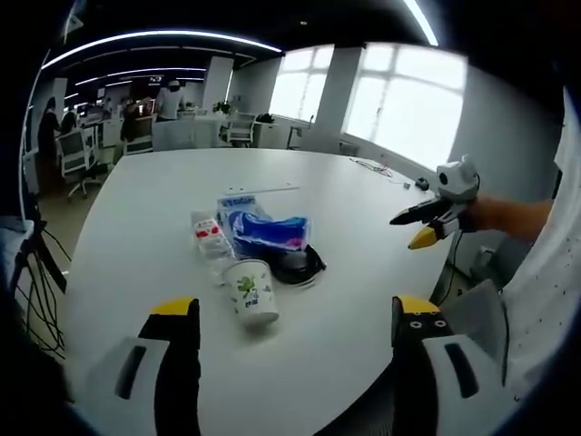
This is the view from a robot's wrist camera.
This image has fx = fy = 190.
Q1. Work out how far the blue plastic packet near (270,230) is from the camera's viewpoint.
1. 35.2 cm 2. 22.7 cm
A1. 1

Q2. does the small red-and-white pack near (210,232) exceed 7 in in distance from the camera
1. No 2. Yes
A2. 2

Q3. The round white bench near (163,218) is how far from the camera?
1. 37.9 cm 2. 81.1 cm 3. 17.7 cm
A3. 1

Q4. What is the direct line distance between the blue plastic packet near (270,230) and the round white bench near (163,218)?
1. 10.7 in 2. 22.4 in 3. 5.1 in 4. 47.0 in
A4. 1

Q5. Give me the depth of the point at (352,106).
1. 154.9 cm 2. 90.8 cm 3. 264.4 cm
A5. 3

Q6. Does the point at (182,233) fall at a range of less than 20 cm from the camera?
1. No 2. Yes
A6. 1

